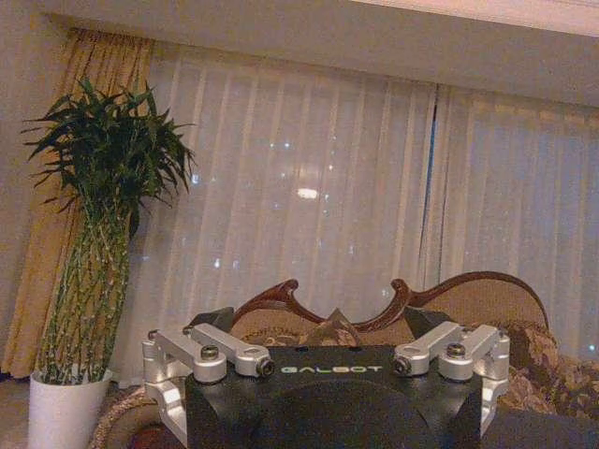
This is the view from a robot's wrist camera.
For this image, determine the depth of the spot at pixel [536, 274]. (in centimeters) 262 cm.
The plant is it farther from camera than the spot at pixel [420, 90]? No.
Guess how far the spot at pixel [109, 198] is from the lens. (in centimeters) 178 cm.
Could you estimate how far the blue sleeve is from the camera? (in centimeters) Not in the image.
